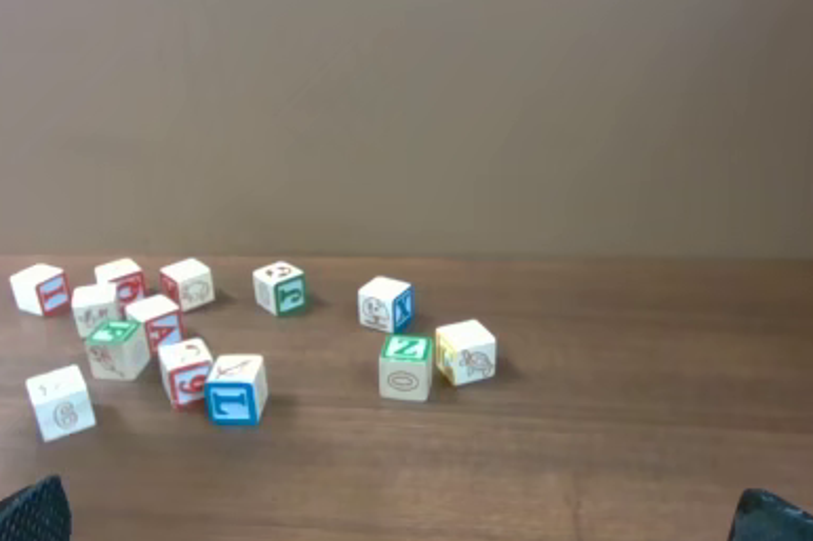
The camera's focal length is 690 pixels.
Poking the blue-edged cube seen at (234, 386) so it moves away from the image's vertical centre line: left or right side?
right
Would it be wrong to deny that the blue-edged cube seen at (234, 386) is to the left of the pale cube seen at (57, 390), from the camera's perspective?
no
